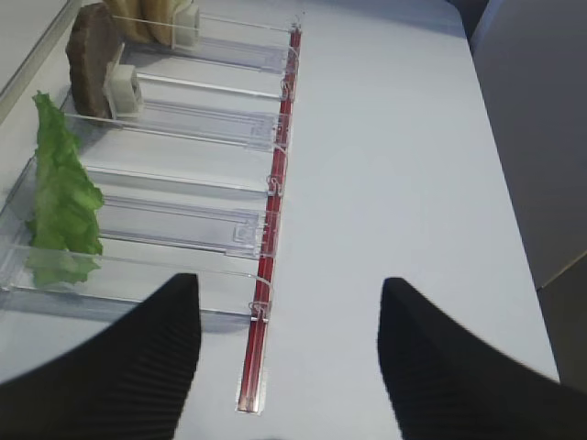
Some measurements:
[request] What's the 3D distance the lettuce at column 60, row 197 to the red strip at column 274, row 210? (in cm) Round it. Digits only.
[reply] 15
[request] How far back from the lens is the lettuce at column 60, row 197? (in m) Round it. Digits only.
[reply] 0.25
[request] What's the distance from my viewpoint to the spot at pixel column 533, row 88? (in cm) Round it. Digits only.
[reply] 53
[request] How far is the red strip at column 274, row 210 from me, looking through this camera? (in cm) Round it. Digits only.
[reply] 35
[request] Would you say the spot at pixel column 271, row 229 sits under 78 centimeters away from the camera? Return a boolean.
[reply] True
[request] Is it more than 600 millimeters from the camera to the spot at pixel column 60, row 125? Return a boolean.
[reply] False
